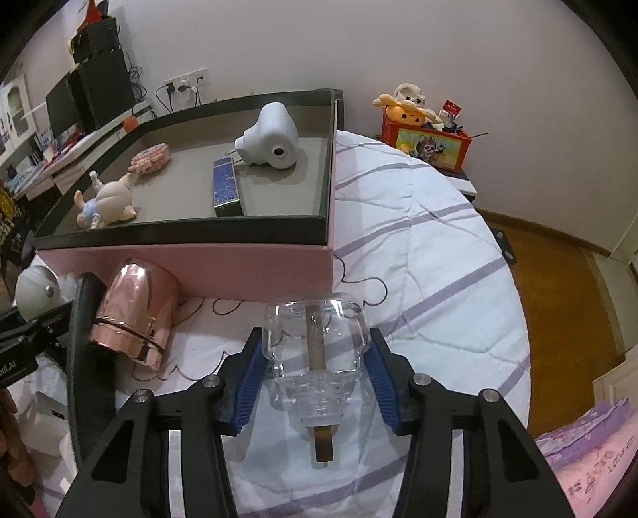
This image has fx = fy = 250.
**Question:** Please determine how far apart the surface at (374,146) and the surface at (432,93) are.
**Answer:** 913 mm

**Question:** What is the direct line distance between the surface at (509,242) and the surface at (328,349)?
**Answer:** 1532 mm

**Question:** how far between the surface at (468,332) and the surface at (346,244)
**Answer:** 94 mm

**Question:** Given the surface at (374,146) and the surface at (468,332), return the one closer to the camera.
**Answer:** the surface at (468,332)

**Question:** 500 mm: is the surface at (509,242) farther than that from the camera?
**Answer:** yes

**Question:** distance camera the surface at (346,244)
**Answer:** 158 mm

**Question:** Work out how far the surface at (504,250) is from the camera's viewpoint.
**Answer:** 1073 mm

